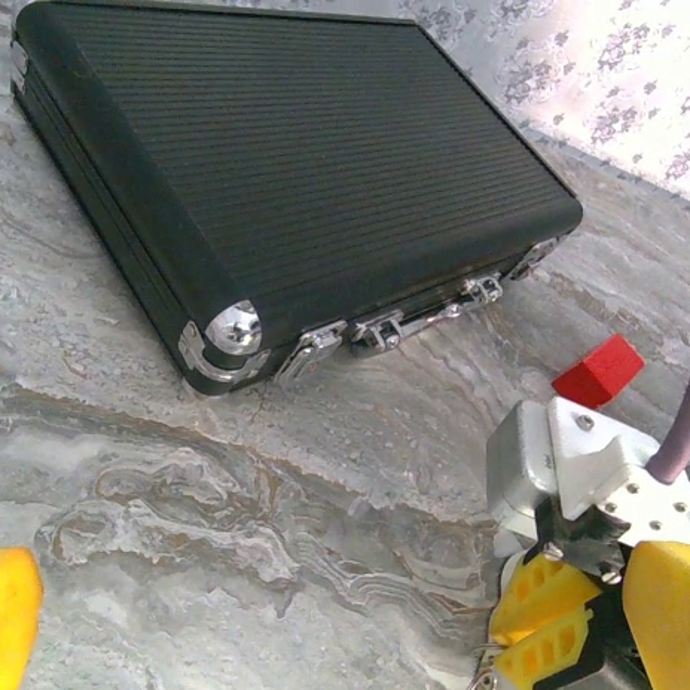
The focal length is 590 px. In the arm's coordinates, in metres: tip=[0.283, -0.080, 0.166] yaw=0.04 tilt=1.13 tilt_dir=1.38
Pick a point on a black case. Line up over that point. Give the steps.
Black case: at (299, 185)
Going straight down, the gripper lands at: (139, 683)
Gap right in the image ~ 0.023 m
Gap up in the image ~ 0.202 m
Image right, in the arm's axes = (cos(yaw), sin(yaw)) = (cos(0.04), sin(0.04)) = (0.999, 0.040)
Image up, in the arm's axes = (-sin(yaw), cos(yaw)) = (-0.040, 0.999)
Move = gap right * image right + gap up * image up = 0.023 * (0.999, 0.040) + 0.202 * (-0.040, 0.999) = (0.015, 0.203) m
Goal = tip + move = (0.283, -0.080) + (0.015, 0.203) = (0.298, 0.123) m
Distance to move = sqrt(0.015**2 + 0.203**2) = 0.204 m
Lined up already (within 0.02 m)? 0.204 >= 0.02, so no
